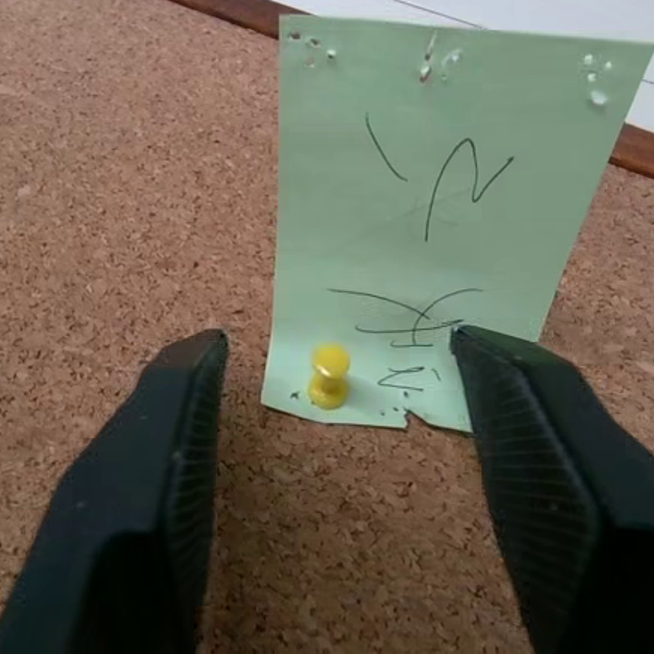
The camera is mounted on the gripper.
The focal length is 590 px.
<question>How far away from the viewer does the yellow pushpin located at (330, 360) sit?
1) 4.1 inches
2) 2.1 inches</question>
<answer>1) 4.1 inches</answer>
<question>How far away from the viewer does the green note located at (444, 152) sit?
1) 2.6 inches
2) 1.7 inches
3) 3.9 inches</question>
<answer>3) 3.9 inches</answer>
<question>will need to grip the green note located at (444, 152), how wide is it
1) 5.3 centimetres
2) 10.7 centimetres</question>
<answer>1) 5.3 centimetres</answer>
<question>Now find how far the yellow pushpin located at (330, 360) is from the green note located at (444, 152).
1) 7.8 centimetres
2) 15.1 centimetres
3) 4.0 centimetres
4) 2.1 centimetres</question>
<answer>3) 4.0 centimetres</answer>
